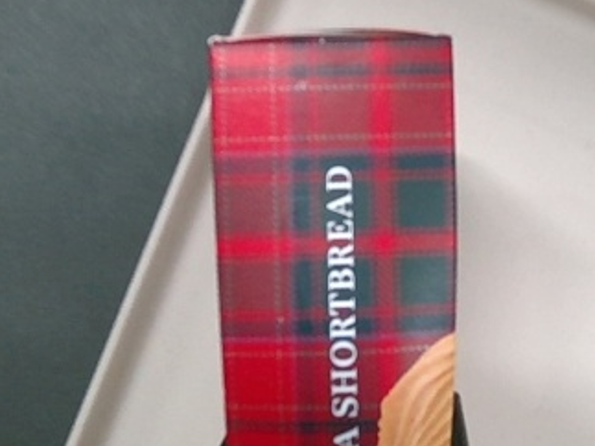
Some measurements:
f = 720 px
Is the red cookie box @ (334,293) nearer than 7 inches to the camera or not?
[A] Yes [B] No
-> [A] Yes
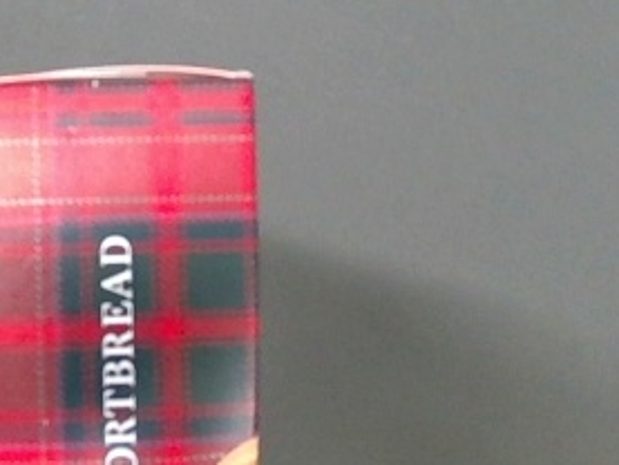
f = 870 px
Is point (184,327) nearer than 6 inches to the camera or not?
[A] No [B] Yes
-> [B] Yes
